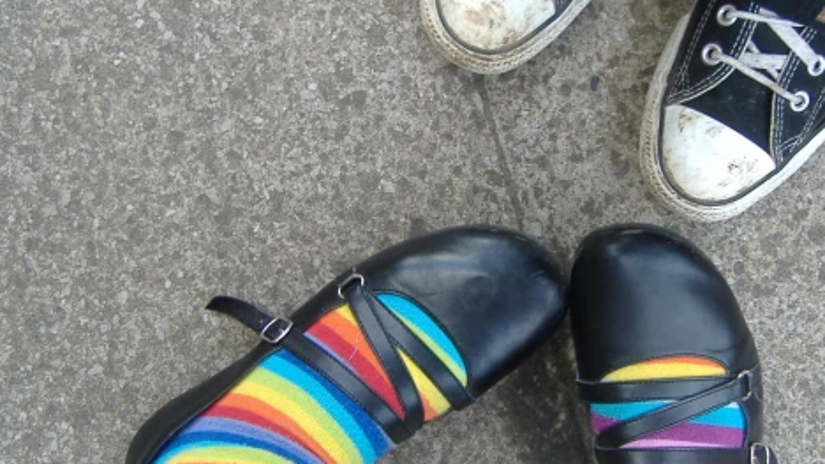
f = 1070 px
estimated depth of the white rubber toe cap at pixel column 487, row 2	618 millimeters
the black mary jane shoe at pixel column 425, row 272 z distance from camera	629 millimeters
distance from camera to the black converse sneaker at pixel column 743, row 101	623 millimeters
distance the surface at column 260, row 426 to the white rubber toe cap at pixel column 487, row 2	277 millimeters
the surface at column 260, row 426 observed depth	614 millimeters
